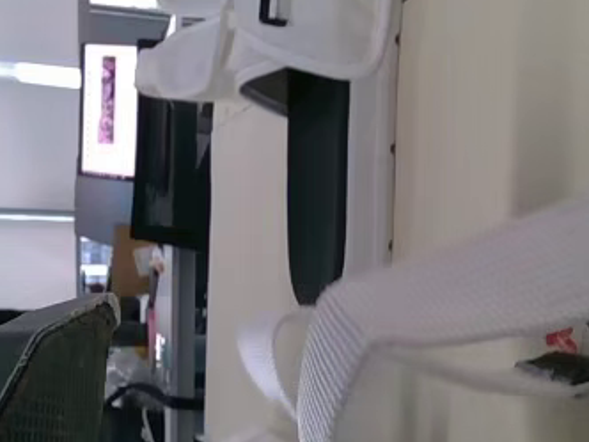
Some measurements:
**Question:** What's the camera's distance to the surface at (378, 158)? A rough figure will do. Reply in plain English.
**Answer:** Around 31cm.

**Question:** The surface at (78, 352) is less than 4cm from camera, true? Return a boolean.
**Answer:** False

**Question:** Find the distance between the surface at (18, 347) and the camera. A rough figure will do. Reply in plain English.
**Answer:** Looks like 7cm.

